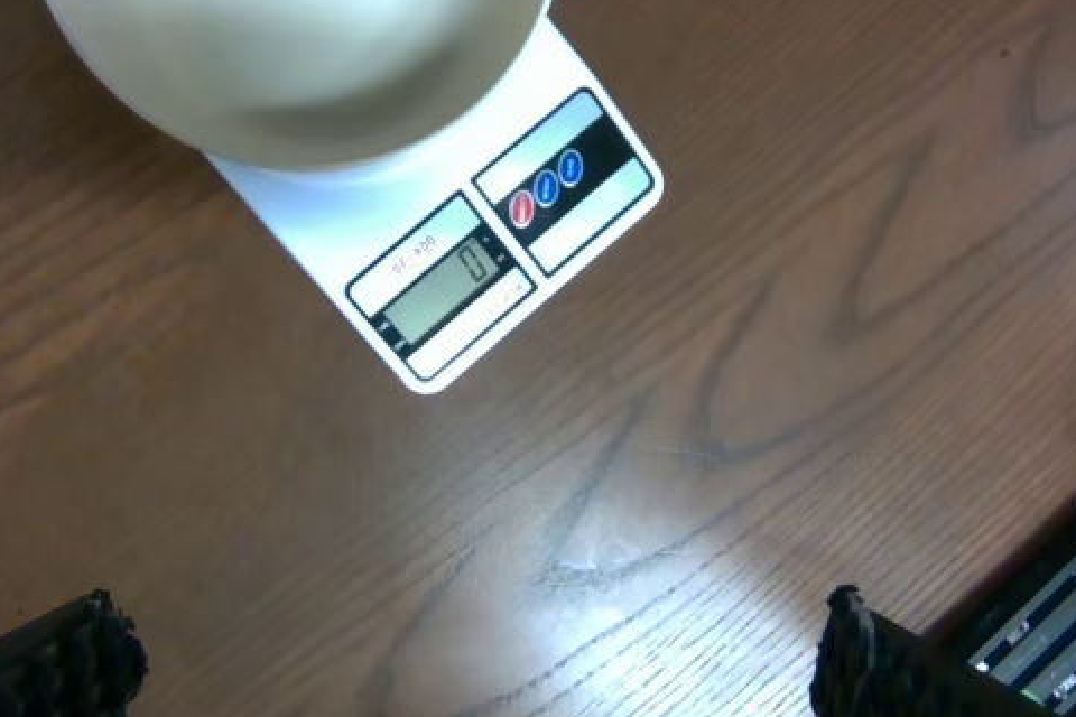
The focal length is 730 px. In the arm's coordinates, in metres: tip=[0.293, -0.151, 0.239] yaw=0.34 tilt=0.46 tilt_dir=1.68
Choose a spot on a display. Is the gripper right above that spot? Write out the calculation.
Display: at (465, 269)
Going straight down, the gripper lands at: (421, 457)
Gap right in the picture ≈ 0.017 m
Gap up in the picture ≈ 0.084 m
Picture right, in the arm's axes = (cos(yaw), sin(yaw)) = (cos(0.34), sin(0.34)) = (0.943, 0.333)
Picture up, in the arm's axes = (-sin(yaw), cos(yaw)) = (-0.333, 0.943)
Move = gap right * picture right + gap up * picture up = 0.017 * (0.943, 0.333) + 0.084 * (-0.333, 0.943) = (-0.012, 0.085) m
Goal = tip + move = (0.293, -0.151) + (-0.012, 0.085) = (0.281, -0.066) m
Length of the move = sqrt((-0.012)^2 + 0.085^2) = 0.086 m
Lined up (within 0.02 m)? 0.086 >= 0.02, so no
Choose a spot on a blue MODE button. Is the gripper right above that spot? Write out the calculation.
Blue MODE button: at (570, 164)
Going straight down, the gripper lands at: (421, 457)
Gap right in the picture ≈ 0.063 m
Gap up in the picture ≈ 0.133 m
Picture right, in the arm's axes = (cos(yaw), sin(yaw)) = (cos(0.34), sin(0.34)) = (0.943, 0.333)
Picture up, in the arm's axes = (-sin(yaw), cos(yaw)) = (-0.333, 0.943)
Move = gap right * picture right + gap up * picture up = 0.063 * (0.943, 0.333) + 0.133 * (-0.333, 0.943) = (0.015, 0.146) m
Goal = tip + move = (0.293, -0.151) + (0.015, 0.146) = (0.308, -0.005) m
Length of the move = sqrt(0.015^2 + 0.146^2) = 0.147 m
Lined up (within 0.02 m)? 0.147 >= 0.02, so no
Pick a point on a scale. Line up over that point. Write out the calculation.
Scale: at (440, 234)
Going straight down, the gripper lands at: (421, 457)
Gap right in the picture ≈ 0.006 m
Gap up in the picture ≈ 0.100 m
Picture right, in the arm's axes = (cos(yaw), sin(yaw)) = (cos(0.34), sin(0.34)) = (0.943, 0.333)
Picture up, in the arm's axes = (-sin(yaw), cos(yaw)) = (-0.333, 0.943)
Move = gap right * picture right + gap up * picture up = 0.006 * (0.943, 0.333) + 0.100 * (-0.333, 0.943) = (-0.028, 0.096) m
Goal = tip + move = (0.293, -0.151) + (-0.028, 0.096) = (0.265, -0.055) m
Length of the move = sqrt((-0.028)^2 + 0.096^2) = 0.100 m
Lined up to begin with (within 0.02 m)? 0.100 >= 0.02, so no
